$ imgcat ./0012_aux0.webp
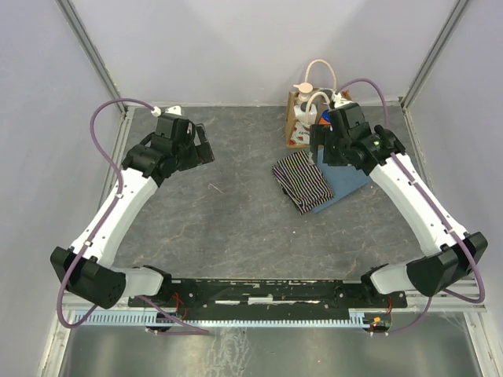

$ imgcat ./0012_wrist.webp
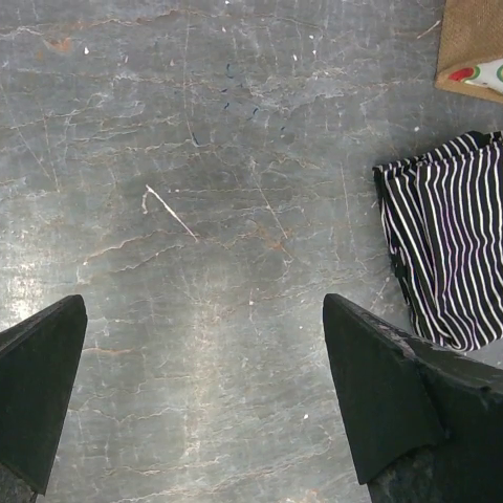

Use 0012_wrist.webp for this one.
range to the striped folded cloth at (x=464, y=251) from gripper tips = 36.0 cm
